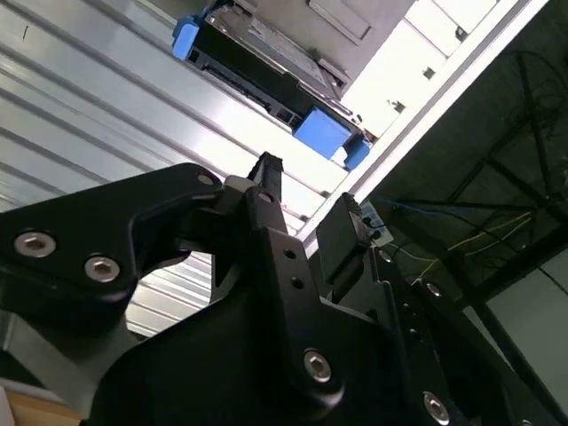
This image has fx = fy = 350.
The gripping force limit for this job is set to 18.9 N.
What's the range from the camera to the spot at <253, 76>?
~17.9 centimeters

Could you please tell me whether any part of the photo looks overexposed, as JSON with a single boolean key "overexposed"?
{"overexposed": true}

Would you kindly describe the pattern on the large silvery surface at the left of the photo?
It has a pattern of parallel ridges or grooves running across it.

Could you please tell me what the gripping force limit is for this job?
The gripping force limit for this job is 18.9 N.

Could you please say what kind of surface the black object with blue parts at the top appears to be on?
It appears to be on a shiny, silvery, metal-looking surface.

